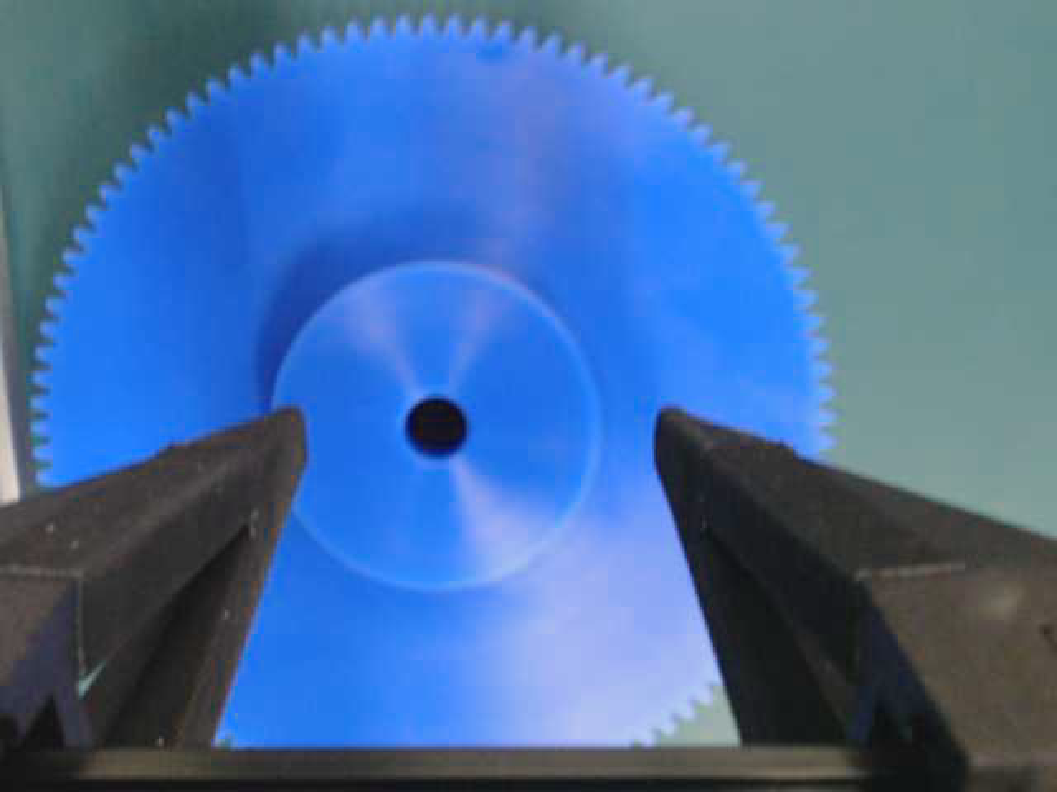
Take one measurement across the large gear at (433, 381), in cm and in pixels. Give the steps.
Actual size ≈ 13.9 cm
Edges: (37, 381), (821, 381)
Size in pixels = 821 - 37 = 784 px
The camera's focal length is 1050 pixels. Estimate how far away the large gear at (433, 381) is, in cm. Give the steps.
Depth = focal length × actual size / size in pixels = 1050 × 13.9 / 784 = 18.6 cm
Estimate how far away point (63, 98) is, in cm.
20.0
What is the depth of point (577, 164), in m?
0.19
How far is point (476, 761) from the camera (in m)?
0.07
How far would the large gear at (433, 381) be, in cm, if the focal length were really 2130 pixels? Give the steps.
Depth = focal length × actual size / size in pixels = 2130 × 13.9 / 784 = 37.8 cm
